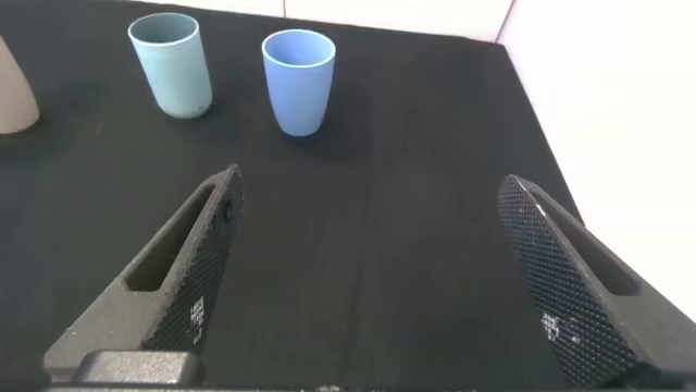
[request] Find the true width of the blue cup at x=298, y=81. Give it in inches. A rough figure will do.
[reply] Just about 3 in.
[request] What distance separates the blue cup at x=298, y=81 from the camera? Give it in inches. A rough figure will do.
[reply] Its depth is about 14 in.
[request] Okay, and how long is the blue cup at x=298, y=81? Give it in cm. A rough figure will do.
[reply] around 12 cm
